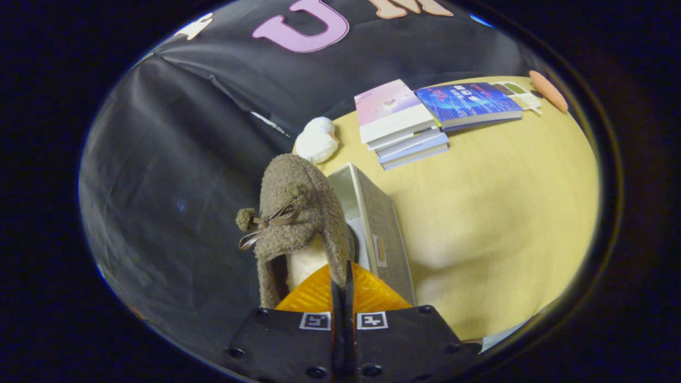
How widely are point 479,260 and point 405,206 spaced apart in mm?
196

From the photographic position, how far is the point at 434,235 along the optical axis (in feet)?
0.940

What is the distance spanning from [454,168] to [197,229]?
780mm

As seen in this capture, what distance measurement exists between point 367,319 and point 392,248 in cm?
18.9

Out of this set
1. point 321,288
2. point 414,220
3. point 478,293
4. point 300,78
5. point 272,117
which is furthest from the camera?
point 272,117

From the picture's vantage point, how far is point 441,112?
0.309 m

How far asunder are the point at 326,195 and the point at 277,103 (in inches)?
32.43

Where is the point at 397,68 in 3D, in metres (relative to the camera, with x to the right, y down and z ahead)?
(0.228, -0.585, 0.530)

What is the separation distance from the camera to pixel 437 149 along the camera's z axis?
34.2 centimetres

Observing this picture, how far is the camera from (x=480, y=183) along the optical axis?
269 millimetres

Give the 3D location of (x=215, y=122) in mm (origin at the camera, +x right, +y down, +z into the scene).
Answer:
(-553, -355, 589)

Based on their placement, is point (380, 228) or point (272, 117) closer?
point (380, 228)

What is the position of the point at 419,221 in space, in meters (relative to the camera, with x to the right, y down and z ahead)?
(0.153, 0.065, 0.317)

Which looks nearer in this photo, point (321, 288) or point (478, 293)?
point (321, 288)

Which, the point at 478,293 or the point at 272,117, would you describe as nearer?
the point at 478,293

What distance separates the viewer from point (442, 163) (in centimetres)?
33.8

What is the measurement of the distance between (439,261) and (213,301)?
27.35 inches

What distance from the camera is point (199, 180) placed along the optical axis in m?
0.508

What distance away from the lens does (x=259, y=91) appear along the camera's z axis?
0.659 m

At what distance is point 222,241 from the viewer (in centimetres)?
51.4

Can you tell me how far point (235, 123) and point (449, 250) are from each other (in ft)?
3.074

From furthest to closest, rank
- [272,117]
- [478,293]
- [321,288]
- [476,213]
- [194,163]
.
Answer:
1. [272,117]
2. [194,163]
3. [476,213]
4. [478,293]
5. [321,288]

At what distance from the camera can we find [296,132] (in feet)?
2.932
